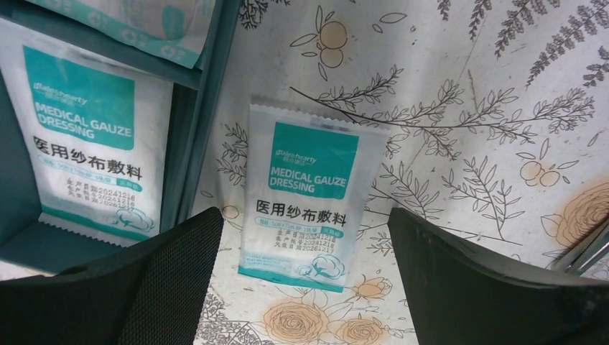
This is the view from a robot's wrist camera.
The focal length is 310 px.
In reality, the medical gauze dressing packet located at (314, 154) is 2.3 in wide.
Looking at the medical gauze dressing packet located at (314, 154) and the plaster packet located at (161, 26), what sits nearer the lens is the plaster packet.
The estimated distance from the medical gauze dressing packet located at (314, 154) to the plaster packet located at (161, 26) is 2.9 in.
